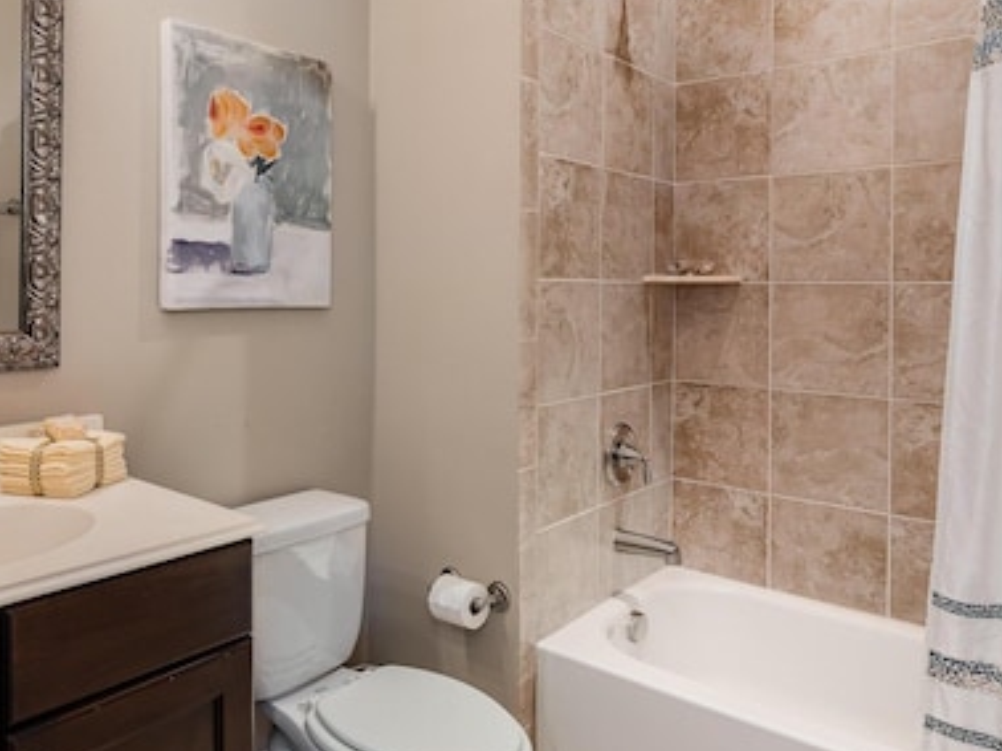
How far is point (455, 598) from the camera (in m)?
1.900
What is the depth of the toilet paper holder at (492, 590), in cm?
191.4
